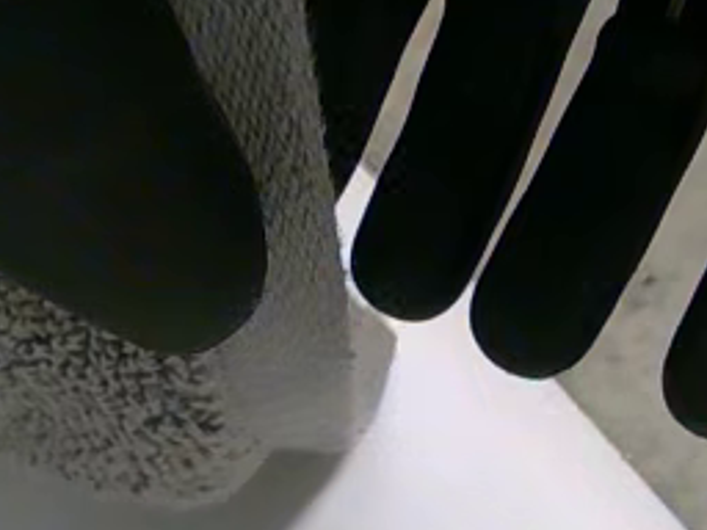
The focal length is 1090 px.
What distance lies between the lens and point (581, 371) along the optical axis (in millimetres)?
638

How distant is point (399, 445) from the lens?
0.390 metres

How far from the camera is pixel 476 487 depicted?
0.414 metres

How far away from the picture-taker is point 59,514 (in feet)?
0.767

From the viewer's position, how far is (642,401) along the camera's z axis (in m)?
0.623

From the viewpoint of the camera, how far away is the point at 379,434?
38.4 cm

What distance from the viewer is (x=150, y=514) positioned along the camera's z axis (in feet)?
0.838

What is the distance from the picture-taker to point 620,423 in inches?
24.71

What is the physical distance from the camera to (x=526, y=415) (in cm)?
54.0
